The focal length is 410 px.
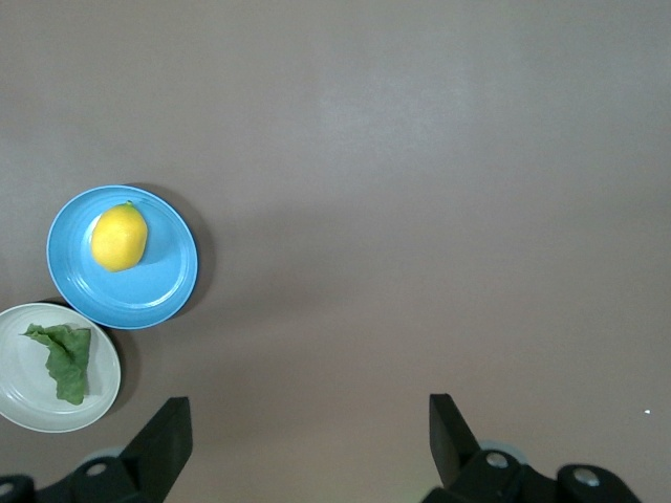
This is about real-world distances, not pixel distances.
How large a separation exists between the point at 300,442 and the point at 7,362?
444 millimetres

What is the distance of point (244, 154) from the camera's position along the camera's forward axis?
54.1 cm

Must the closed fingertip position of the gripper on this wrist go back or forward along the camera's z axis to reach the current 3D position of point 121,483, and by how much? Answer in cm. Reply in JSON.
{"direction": "back", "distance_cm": 6.7}

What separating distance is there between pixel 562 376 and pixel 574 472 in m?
0.613

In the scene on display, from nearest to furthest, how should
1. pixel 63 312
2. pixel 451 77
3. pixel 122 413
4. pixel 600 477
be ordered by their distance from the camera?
pixel 600 477
pixel 451 77
pixel 63 312
pixel 122 413

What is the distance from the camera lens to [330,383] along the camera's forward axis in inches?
24.11

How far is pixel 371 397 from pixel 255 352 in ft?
0.623

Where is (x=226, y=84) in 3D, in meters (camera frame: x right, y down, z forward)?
(-0.144, -0.219, 0.523)

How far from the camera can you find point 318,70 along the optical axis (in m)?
0.522

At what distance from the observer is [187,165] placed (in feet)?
1.779

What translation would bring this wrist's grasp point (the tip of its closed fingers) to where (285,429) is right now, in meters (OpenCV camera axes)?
(-0.070, 0.213, 0.463)

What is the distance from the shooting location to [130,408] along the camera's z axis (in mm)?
613

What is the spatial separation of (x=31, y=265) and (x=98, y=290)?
0.329 ft

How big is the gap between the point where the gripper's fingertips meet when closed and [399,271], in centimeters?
42.9

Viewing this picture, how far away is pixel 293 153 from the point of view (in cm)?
54.3

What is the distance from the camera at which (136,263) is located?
1.833 ft

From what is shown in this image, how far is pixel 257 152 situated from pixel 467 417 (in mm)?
507

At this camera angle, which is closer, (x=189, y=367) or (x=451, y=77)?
(x=451, y=77)

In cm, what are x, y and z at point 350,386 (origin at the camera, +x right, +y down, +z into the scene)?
(1.9, 20.2, 61.4)

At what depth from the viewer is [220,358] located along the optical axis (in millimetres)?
600

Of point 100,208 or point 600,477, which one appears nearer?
point 600,477

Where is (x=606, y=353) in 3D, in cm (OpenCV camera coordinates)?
(41.2, 15.4, 61.6)

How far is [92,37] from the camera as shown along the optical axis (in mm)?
507

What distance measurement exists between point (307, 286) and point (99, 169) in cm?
32.3

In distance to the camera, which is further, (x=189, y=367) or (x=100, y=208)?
(x=189, y=367)

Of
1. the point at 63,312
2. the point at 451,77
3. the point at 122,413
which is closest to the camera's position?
the point at 451,77

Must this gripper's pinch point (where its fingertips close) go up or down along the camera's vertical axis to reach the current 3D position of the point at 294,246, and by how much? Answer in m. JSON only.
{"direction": "up", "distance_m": 0.069}
